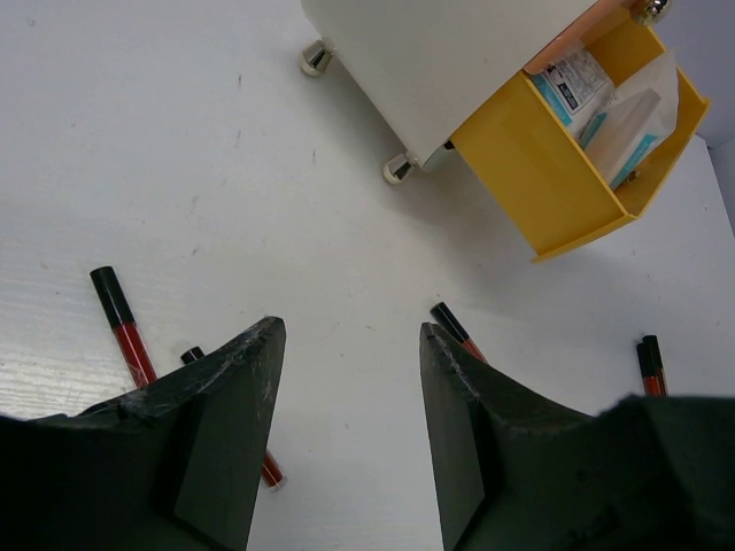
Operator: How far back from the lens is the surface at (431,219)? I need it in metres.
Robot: Looks like 0.423 metres.
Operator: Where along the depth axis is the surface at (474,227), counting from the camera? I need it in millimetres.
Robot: Estimated at 447 millimetres.
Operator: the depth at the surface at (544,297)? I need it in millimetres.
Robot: 465 millimetres or so.
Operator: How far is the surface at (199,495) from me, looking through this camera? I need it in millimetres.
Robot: 79 millimetres from the camera.
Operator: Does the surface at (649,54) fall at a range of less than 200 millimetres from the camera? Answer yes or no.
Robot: No.
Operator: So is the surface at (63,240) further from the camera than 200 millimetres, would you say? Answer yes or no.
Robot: Yes.
